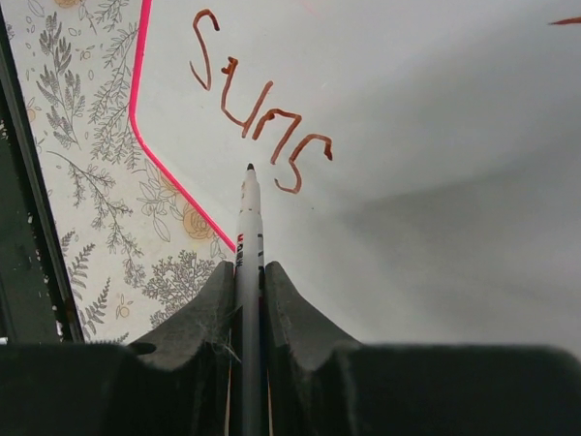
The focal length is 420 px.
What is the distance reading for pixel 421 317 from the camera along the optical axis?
198 mm

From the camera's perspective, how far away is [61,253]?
0.309 m

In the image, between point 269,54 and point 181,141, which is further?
point 181,141

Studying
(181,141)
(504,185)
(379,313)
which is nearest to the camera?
(504,185)

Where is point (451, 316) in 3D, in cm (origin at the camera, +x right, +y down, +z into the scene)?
(6.9, 4.3, 18.7)

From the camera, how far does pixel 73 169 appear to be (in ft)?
1.018

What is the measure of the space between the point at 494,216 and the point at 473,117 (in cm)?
3.7

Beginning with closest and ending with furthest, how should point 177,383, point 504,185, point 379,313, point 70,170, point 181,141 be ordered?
point 177,383
point 504,185
point 379,313
point 181,141
point 70,170

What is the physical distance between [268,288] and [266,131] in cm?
10.4

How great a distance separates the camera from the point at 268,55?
17.5 centimetres

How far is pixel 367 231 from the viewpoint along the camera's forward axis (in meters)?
0.192

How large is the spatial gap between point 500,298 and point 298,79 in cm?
11.7

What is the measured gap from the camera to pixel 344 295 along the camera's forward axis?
22.5 centimetres

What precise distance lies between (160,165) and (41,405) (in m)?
0.262

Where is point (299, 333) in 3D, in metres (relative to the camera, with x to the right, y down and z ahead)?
(0.002, 0.023, 0.084)

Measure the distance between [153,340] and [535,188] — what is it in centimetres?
12.5

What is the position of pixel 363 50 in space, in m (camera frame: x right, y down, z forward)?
(0.025, -0.058, 0.149)

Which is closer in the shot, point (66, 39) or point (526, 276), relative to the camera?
point (526, 276)

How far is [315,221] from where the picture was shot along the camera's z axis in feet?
0.691

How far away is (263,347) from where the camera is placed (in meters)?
0.106

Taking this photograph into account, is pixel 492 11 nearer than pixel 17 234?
Yes

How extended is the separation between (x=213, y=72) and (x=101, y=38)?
170 millimetres

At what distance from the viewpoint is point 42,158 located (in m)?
0.313
